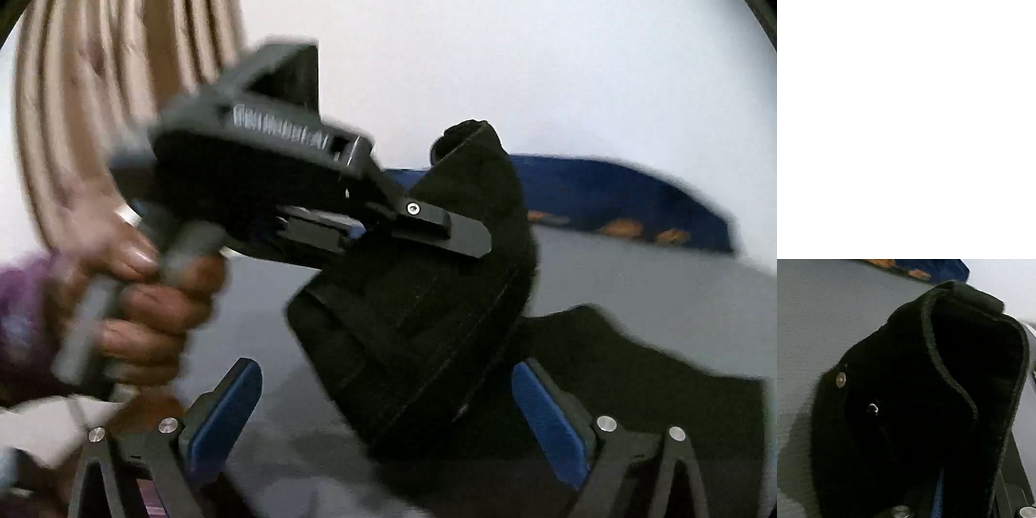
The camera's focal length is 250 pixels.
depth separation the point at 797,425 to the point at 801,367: 3.6cm
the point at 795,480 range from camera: 19.9cm
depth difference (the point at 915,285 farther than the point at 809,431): 26.5cm
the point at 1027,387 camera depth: 63.0cm
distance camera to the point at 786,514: 17.9cm
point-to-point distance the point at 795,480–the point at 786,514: 3.2cm
